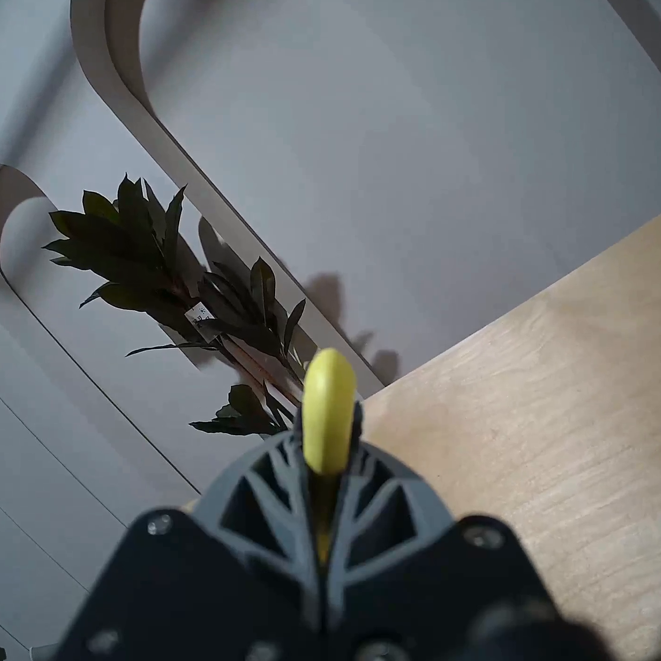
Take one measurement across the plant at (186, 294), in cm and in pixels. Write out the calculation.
Real size: about 85.8 cm
Endpoints: (92, 192), (269, 385)
Size in pixels = sqrt((269 - 92)^2 + (385 - 192)^2) = 262 px
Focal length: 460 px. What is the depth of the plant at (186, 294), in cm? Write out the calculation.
Depth = focal length * real size / size in pixels = 460 * 85.8 / 262 = 150.6 cm
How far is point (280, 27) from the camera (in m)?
1.43
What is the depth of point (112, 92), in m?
1.56
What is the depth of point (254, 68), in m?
1.50
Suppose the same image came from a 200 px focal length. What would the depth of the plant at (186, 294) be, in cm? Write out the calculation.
Depth = focal length * real size / size in pixels = 200 * 85.8 / 262 = 65.5 cm
